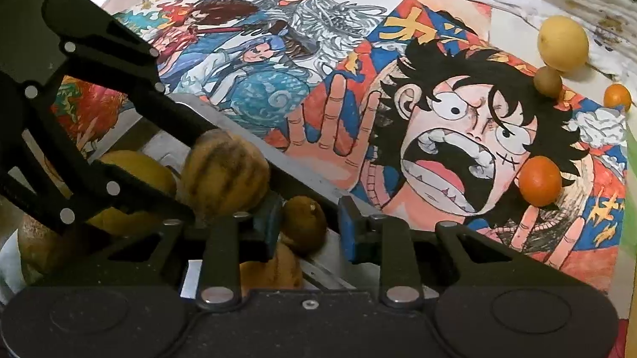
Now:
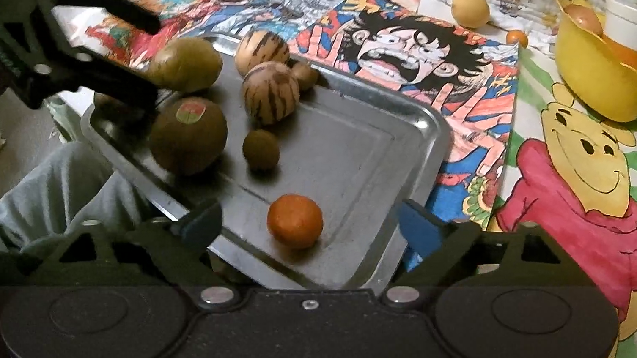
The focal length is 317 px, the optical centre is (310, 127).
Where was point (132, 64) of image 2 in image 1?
[79, 140]
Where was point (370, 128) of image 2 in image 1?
hidden
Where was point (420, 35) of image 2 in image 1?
[497, 98]
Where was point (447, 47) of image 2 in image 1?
[533, 121]
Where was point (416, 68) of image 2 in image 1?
[490, 177]
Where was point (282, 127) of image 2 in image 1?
hidden
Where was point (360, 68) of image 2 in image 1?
[403, 181]
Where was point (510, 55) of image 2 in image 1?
[615, 142]
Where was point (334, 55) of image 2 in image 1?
[363, 147]
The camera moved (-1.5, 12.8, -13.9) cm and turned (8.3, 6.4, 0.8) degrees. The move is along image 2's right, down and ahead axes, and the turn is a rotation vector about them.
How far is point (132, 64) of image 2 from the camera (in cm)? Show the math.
Same point in image 1: (79, 140)
Lens distortion: too large to triangulate
Estimated depth ≈ 34.6 cm
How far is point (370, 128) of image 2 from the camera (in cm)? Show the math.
Same point in image 1: hidden, so can't triangulate
Estimated depth ≈ 27.0 cm
